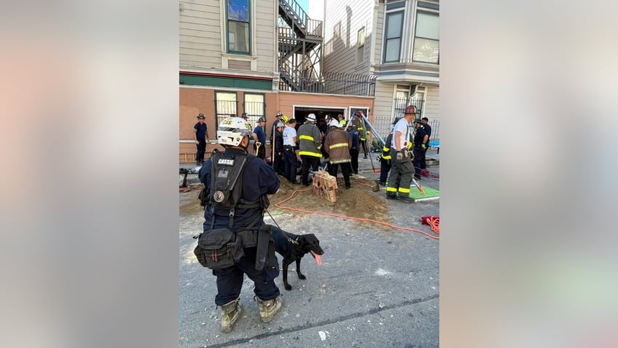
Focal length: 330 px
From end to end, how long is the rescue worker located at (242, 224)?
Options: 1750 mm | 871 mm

1750 mm

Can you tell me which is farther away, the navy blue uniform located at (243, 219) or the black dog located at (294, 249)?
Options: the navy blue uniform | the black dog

the black dog

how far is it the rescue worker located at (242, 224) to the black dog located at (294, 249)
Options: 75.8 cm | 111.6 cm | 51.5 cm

75.8 cm

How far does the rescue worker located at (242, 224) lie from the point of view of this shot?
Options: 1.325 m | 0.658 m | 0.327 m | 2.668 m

2.668 m

